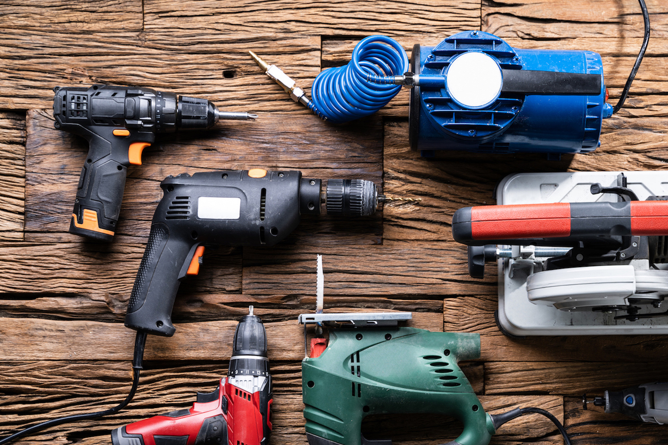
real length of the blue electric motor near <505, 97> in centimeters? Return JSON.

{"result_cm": 20.0}

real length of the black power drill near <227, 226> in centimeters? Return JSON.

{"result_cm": 27.7}

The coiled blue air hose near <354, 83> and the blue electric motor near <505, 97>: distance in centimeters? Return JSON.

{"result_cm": 16.4}

